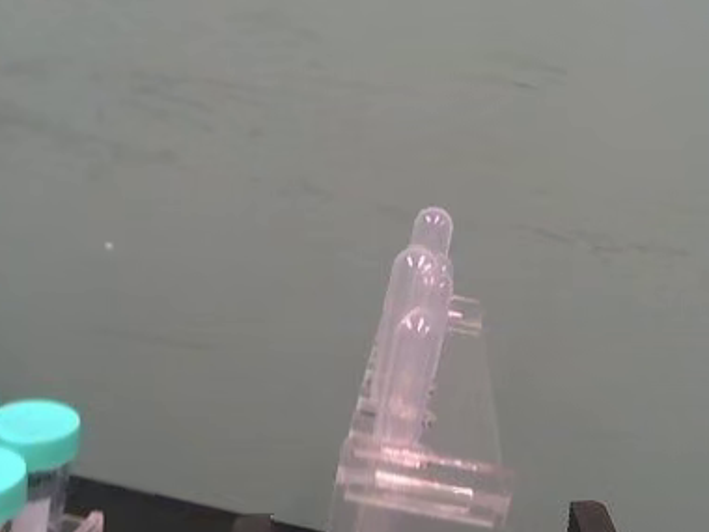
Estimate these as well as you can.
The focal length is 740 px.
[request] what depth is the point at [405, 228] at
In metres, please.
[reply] Estimated at 0.663 m.
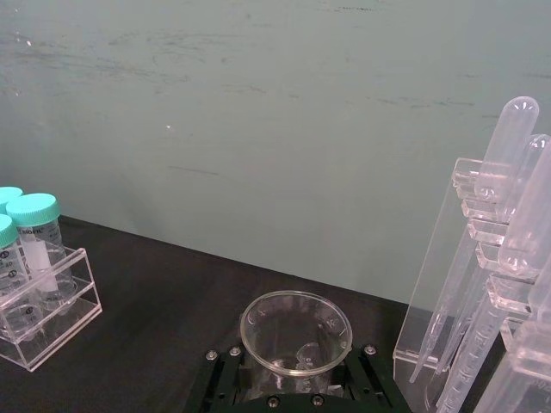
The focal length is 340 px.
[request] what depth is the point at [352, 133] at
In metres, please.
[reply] Estimated at 0.558 m.
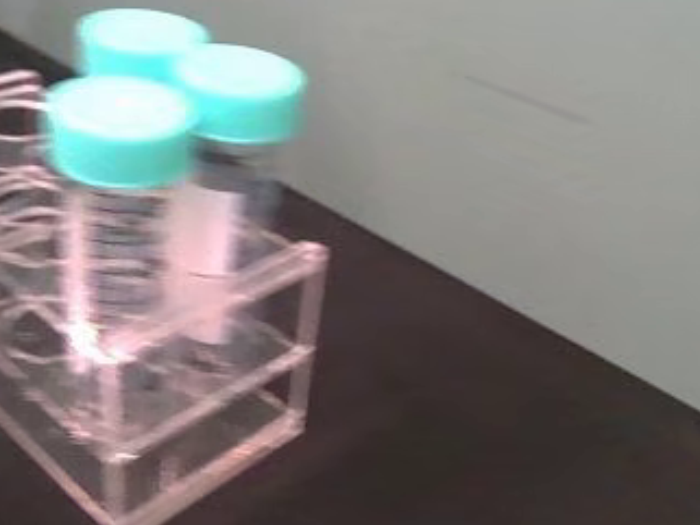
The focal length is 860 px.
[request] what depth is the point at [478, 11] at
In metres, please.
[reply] Estimated at 0.379 m.
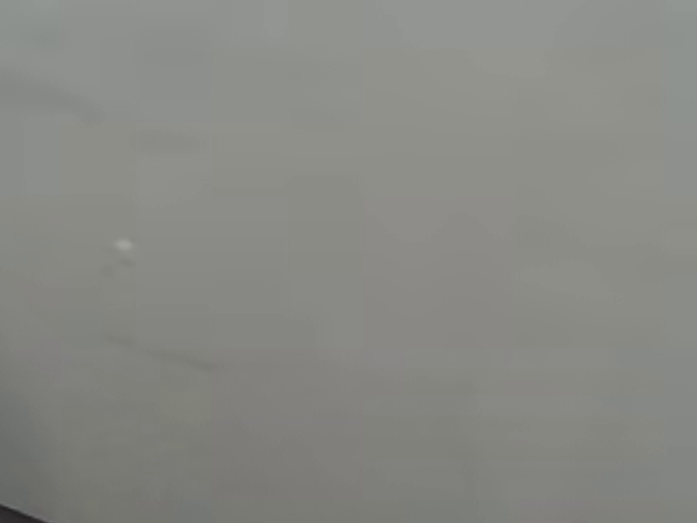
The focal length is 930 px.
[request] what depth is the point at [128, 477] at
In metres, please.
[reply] Estimated at 0.814 m.
